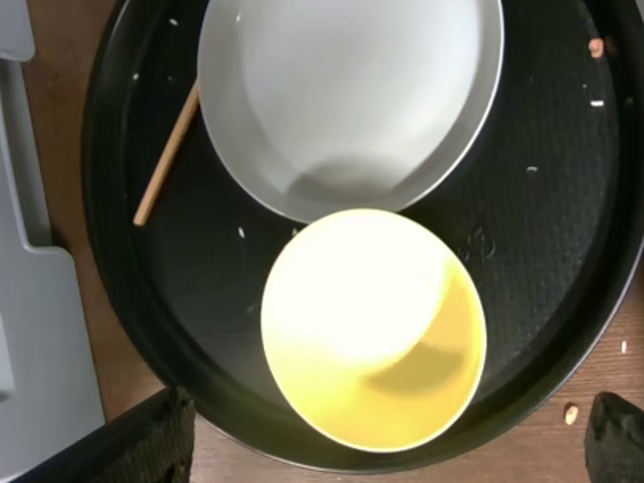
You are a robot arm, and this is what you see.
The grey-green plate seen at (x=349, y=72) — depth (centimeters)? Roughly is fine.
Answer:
I'd estimate 30 centimeters.
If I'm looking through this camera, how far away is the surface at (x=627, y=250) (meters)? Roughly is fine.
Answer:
The camera is 0.22 meters from the surface at (x=627, y=250).
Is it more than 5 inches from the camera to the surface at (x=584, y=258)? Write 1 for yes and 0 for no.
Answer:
1
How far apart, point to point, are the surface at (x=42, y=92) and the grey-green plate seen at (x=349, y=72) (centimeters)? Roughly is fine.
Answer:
Estimated: 27 centimeters.
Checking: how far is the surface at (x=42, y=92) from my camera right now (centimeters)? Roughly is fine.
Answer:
Depth: 43 centimeters.
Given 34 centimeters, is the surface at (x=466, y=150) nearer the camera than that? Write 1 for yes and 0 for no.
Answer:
1
